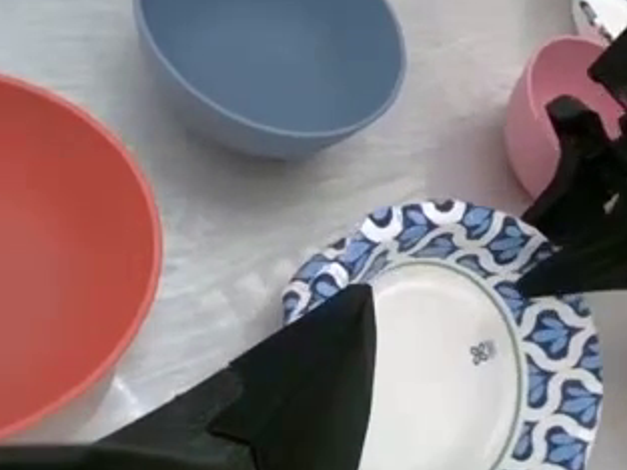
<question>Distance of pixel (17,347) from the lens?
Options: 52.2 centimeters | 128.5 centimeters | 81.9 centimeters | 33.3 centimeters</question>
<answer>33.3 centimeters</answer>
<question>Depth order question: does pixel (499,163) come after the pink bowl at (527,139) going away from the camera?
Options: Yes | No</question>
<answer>Yes</answer>
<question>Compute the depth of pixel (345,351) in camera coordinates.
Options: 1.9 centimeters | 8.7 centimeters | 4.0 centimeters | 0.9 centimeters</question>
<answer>8.7 centimeters</answer>
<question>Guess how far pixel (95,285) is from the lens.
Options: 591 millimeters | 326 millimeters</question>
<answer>326 millimeters</answer>
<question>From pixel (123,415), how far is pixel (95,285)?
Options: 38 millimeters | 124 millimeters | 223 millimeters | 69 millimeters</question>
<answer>69 millimeters</answer>
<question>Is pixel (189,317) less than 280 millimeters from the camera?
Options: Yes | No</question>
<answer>No</answer>
